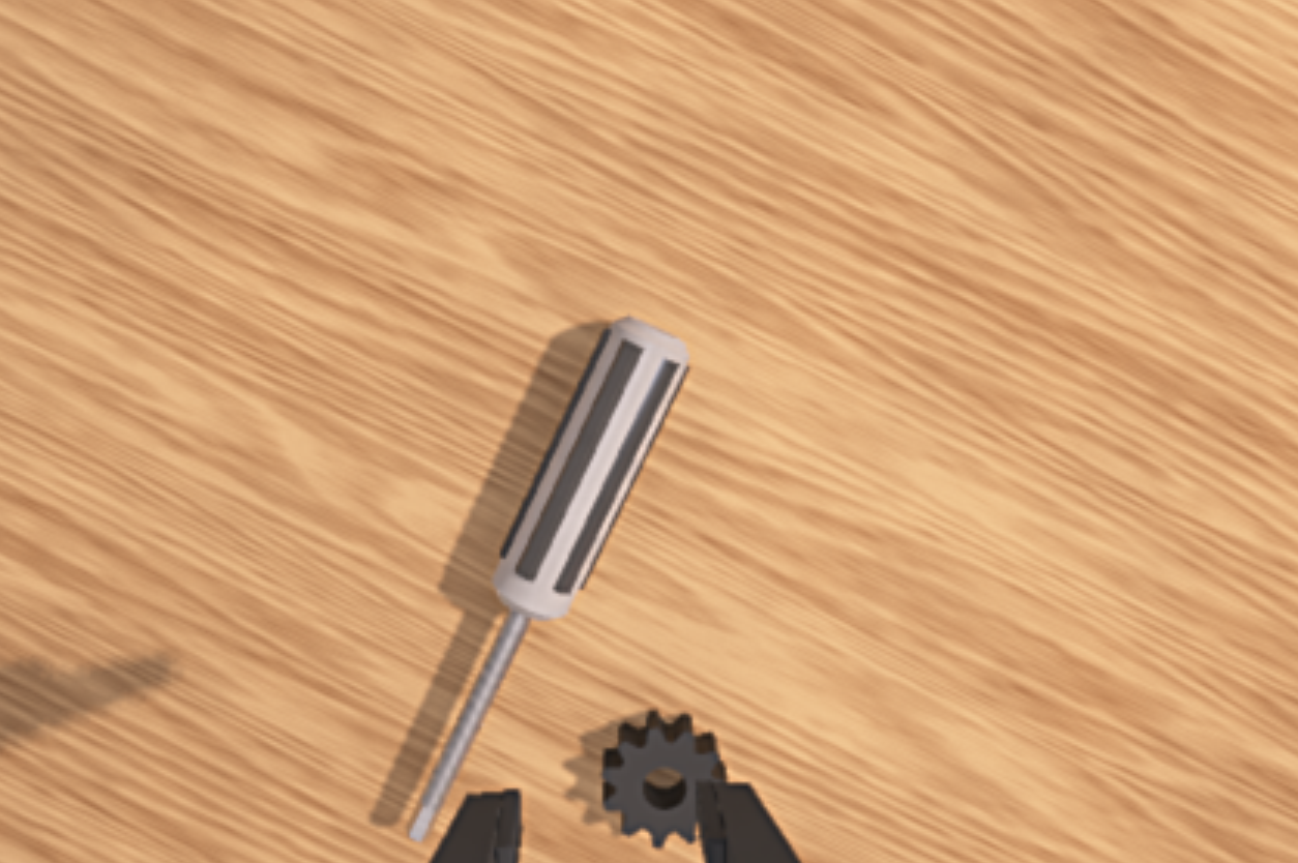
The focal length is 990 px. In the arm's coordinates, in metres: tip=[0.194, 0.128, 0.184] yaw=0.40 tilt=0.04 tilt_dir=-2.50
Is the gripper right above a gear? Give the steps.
Gear: at (653, 755)
Spot straight below the gripper: (615, 535)
Gap right in the image ≈ 0.008 m
Gap up in the image ≈ -0.056 m
Image right, in the arm's axes = (cos(yaw), sin(yaw)) = (cos(0.40), sin(0.40)) = (0.921, 0.389)
Image up, in the arm's axes = (-sin(yaw), cos(yaw)) = (-0.389, 0.921)
Move = gap right * image right + gap up * image up = 0.008 * (0.921, 0.389) + (-0.056) * (-0.389, 0.921) = (0.029, -0.048) m
Target = tip + move = (0.194, 0.128) + (0.029, -0.048) = (0.223, 0.080) m
Distance to move = sqrt(0.029^2 + (-0.048)^2) = 0.056 m
Lined up (within 0.02 m)? 0.056 >= 0.02, so no
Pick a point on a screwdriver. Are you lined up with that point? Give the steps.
Screwdriver: at (566, 513)
Spot straight below the gripper: (615, 535)
Gap right in the image ≈ -0.011 m
Gap up in the image ≈ 0.012 m
Image right, in the arm's axes = (cos(yaw), sin(yaw)) = (cos(0.40), sin(0.40)) = (0.921, 0.389)
Image up, in the arm's axes = (-sin(yaw), cos(yaw)) = (-0.389, 0.921)
Move = gap right * image right + gap up * image up = -0.011 * (0.921, 0.389) + 0.012 * (-0.389, 0.921) = (-0.015, 0.007) m
Target = tip + move = (0.194, 0.128) + (-0.015, 0.007) = (0.179, 0.135) m
Distance to move = sqrt((-0.015)^2 + 0.007^2) = 0.017 m
Lined up (within 0.02 m)? 0.017 < 0.02, so yes
